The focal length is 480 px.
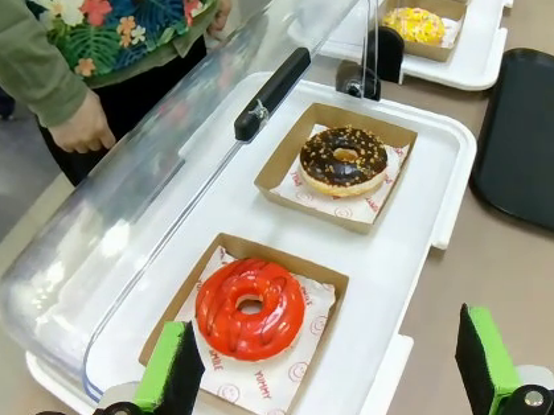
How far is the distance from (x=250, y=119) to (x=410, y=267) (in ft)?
0.774

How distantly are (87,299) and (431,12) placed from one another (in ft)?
2.313

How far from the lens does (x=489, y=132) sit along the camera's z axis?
54.5 cm

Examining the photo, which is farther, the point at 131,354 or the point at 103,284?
the point at 131,354

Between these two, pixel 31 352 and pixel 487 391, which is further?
pixel 31 352

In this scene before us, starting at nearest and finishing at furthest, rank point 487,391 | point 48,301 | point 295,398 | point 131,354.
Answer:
point 487,391, point 48,301, point 295,398, point 131,354

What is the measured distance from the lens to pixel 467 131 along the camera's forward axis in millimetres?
519

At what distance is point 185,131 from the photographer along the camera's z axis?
0.969 ft

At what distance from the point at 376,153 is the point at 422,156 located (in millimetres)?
64

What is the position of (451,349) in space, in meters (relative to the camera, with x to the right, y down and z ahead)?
(0.151, 0.125, 0.387)

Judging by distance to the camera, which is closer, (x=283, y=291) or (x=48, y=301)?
(x=48, y=301)

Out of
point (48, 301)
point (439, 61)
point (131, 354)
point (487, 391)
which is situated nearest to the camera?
point (487, 391)

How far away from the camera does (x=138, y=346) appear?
40.4cm

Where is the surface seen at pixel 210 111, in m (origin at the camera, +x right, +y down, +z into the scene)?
(-0.042, -0.061, 0.300)

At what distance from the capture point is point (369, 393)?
351mm

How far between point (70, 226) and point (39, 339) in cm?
6.9

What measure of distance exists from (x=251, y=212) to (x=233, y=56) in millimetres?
185

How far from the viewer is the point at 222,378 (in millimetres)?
382

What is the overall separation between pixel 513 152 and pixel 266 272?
34.0 cm

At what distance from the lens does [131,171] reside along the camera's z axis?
0.926ft

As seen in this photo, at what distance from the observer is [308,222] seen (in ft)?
1.576

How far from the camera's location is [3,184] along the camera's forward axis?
1865 mm

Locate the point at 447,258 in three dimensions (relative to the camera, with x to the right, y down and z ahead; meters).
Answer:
(0.166, 0.051, 0.445)
